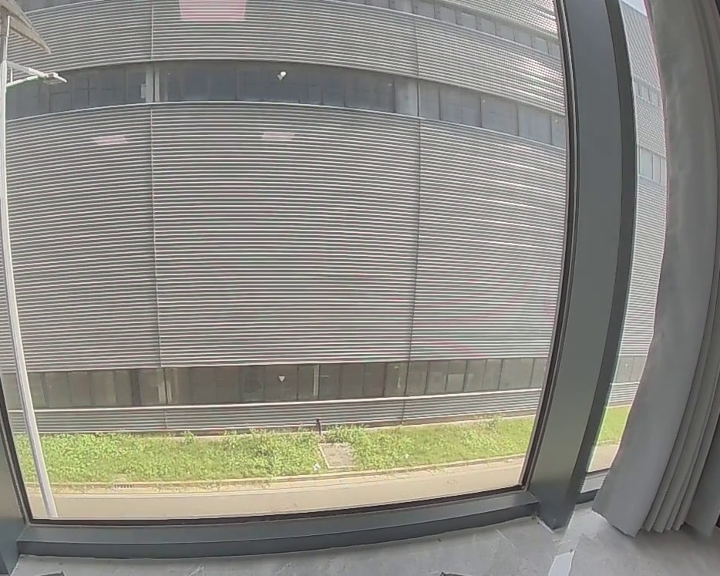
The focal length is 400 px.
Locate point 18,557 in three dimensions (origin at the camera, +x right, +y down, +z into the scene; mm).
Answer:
(-773, 613, 563)

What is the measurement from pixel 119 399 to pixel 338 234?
597 mm

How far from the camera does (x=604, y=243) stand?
991mm

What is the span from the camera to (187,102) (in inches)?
29.00

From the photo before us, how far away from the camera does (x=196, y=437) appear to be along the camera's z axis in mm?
799

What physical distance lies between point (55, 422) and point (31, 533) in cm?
31.4

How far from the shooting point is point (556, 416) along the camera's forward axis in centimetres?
108.3

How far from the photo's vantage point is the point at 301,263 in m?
0.85

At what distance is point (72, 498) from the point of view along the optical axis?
695 millimetres

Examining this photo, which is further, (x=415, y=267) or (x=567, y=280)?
(x=567, y=280)

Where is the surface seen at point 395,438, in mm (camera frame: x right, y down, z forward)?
(102, 370, 979)

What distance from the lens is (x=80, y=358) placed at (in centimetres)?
69.5

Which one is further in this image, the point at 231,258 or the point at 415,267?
the point at 415,267

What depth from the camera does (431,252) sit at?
3.141 feet

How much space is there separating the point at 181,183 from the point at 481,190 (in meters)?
0.68

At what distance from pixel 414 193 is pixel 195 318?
55.1cm

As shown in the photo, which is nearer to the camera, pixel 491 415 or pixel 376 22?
pixel 376 22

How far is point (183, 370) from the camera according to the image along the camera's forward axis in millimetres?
780

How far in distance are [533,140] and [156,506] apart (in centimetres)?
131.7

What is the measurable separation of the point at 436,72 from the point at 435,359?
669 mm

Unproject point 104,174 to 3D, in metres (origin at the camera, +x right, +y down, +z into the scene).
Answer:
(-0.484, -0.249, 0.689)
